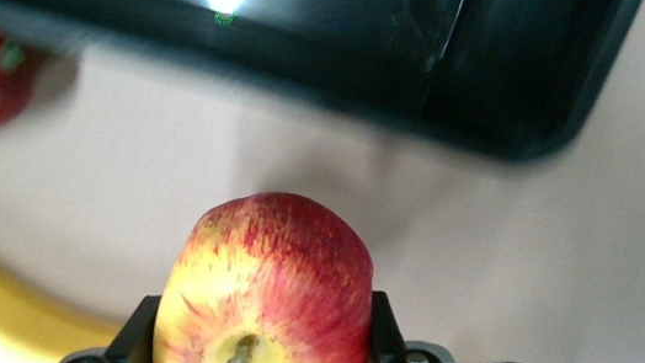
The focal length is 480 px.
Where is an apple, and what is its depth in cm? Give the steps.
Location: (262, 323)
Opposite edges: (158, 308), (369, 308)
Span in pixels = 369 - 158 = 211 px
Real span ≈ 5.7 cm
Distance = focal length * real span / span in pixels = 480 * 5.7 / 211 = 13.0 cm
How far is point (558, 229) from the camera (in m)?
0.211
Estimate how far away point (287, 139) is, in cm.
21.1
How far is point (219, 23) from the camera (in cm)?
19.0
